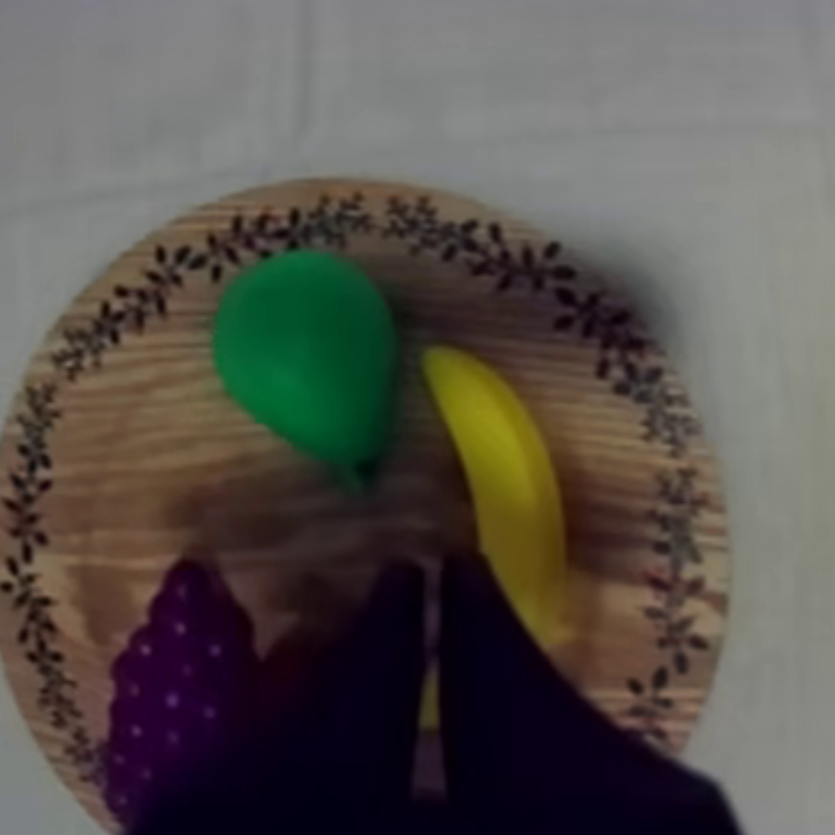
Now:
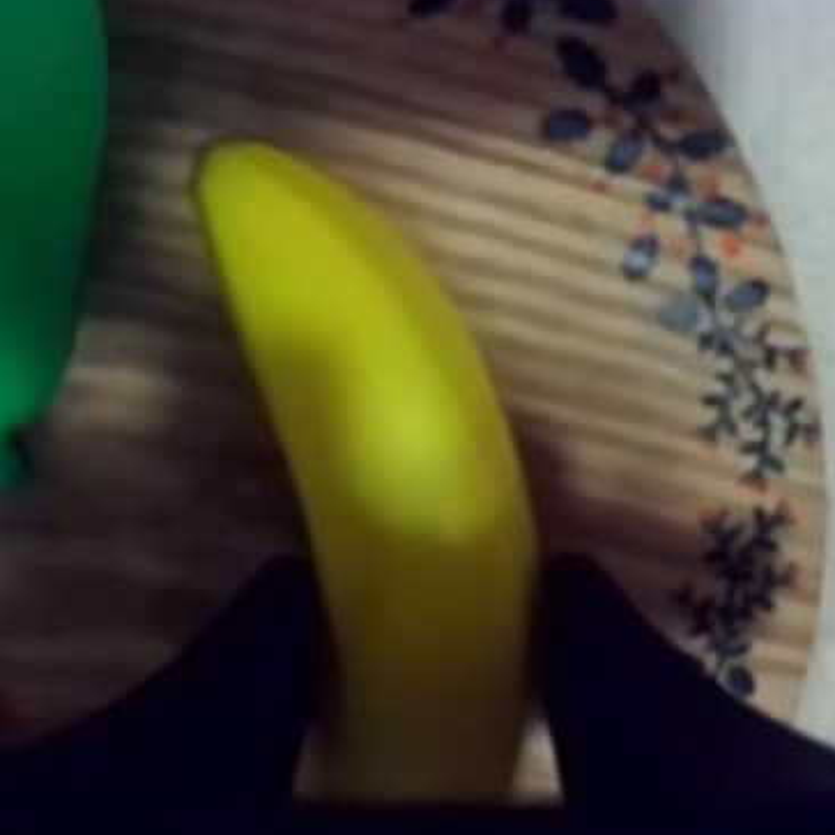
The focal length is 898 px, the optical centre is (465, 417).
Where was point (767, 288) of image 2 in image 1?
[662, 372]
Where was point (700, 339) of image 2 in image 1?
[636, 398]
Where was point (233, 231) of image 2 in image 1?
[443, 380]
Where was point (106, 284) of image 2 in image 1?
[397, 410]
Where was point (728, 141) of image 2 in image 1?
[632, 315]
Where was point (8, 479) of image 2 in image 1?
[361, 490]
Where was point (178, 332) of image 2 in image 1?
[427, 426]
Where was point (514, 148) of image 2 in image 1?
[545, 336]
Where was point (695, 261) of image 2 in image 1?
[627, 366]
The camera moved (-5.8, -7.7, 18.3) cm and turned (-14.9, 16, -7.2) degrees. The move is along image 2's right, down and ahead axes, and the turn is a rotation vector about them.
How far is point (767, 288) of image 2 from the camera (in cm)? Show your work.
Same point in image 1: (662, 372)
Lens distortion: too large to triangulate
Depth ≈ 13.3 cm
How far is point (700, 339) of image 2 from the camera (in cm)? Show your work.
Same point in image 1: (636, 398)
Lens distortion: small
Without the rotation = (636, 398) rotated by (14.9, -16, 7.2) degrees = (400, 165)
Shift in x = 400 - 700 = -300 px
Pixels from centre = 400 - 465 = -65 px
Depth = (focal length × move right - pixels from centre × move ahead) / shift = (898 × (-5.8) - (-65) × 18.3) / (-300) = (-5208.4 - (-1189.5)) / (-300) = -4018.9 / (-300) = 13.4 cm
